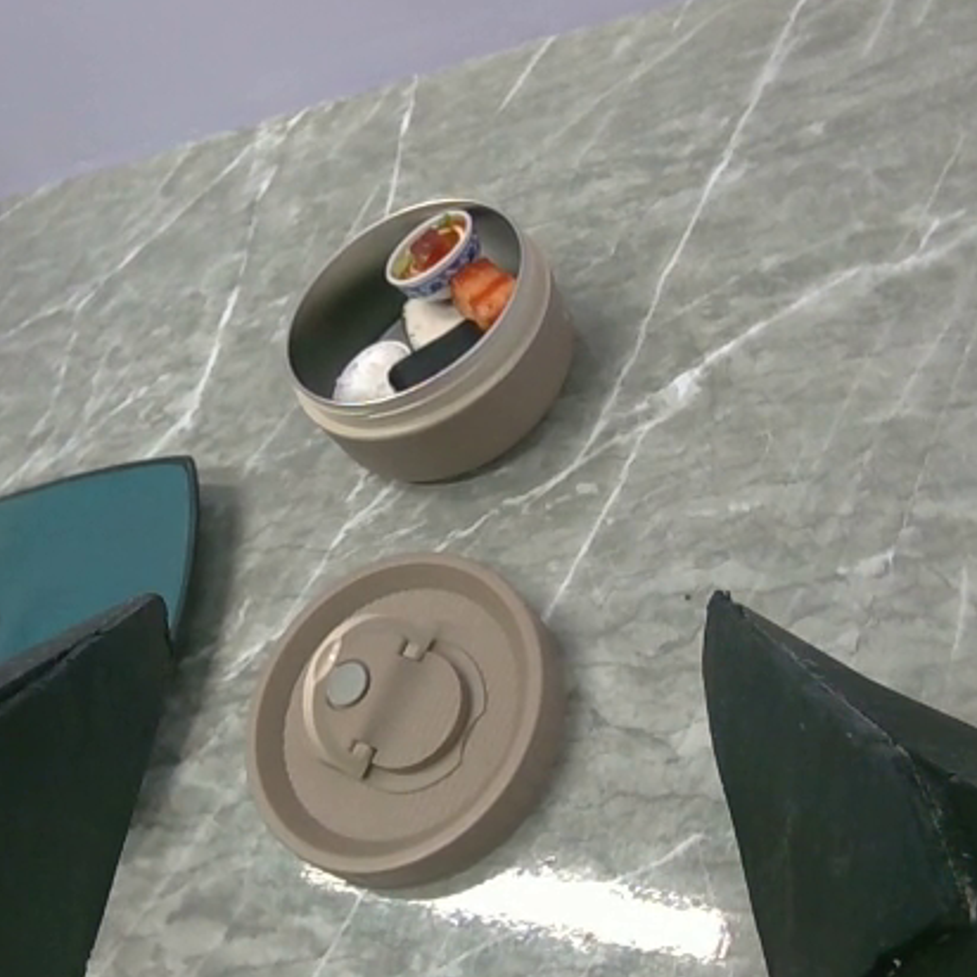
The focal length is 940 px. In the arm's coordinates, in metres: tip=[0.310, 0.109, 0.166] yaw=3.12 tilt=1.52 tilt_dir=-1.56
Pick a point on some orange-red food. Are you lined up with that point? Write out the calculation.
Orange-red food: pixel (480, 290)
Spot straight below the gripper: (695, 870)
Offset right in the picture ≈ -0.042 m
Offset up in the picture ≈ 0.209 m
Picture right, in the arm's axes = (cos(yaw), sin(yaw)) = (cos(3.12), sin(3.12)) = (-1.000, 0.022)
Picture up, in the arm's axes = (-sin(yaw), cos(yaw)) = (-0.022, -1.000)
Move = offset right * picture right + offset up * picture up = -0.042 * (-1.000, 0.022) + 0.209 * (-0.022, -1.000) = (0.037, -0.210) m
New position = tip + move = (0.310, 0.109) + (0.037, -0.210) = (0.347, -0.101) m
Distance to move = sqrt(0.037^2 + (-0.210)^2) = 0.213 m
Lined up (within 0.02 m)? 0.213 >= 0.02, so no
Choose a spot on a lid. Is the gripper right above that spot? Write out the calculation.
Lid: pixel (406, 712)
Spot straight below the gripper: (695, 870)
Offset right in the picture ≈ -0.086 m
Offset up in the picture ≈ 0.056 m
Picture right, in the arm's axes = (cos(yaw), sin(yaw)) = (cos(3.12), sin(3.12)) = (-1.000, 0.022)
Picture up, in the arm's axes = (-sin(yaw), cos(yaw)) = (-0.022, -1.000)
Move = offset right * picture right + offset up * picture up = -0.086 * (-1.000, 0.022) + 0.056 * (-0.022, -1.000) = (0.085, -0.058) m
New position = tip + move = (0.310, 0.109) + (0.085, -0.058) = (0.395, 0.051) m
Distance to move = sqrt(0.085^2 + (-0.058)^2) = 0.103 m
Lined up (within 0.02 m)? 0.103 >= 0.02, so no
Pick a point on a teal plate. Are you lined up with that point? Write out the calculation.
Teal plate: pixel (62, 551)
Spot straight below the gripper: (695, 870)
Offset right in the picture ≈ -0.278 m
Offset up in the picture ≈ 0.171 m
Picture right, in the arm's axes = (cos(yaw), sin(yaw)) = (cos(3.12), sin(3.12)) = (-1.000, 0.022)
Picture up, in the arm's axes = (-sin(yaw), cos(yaw)) = (-0.022, -1.000)
Move = offset right * picture right + offset up * picture up = -0.278 * (-1.000, 0.022) + 0.171 * (-0.022, -1.000) = (0.274, -0.177) m
New position = tip + move = (0.310, 0.109) + (0.274, -0.177) = (0.584, -0.068) m
Distance to move = sqrt(0.274^2 + (-0.177)^2) = 0.326 m
Lined up (within 0.02 m)? 0.326 >= 0.02, so no
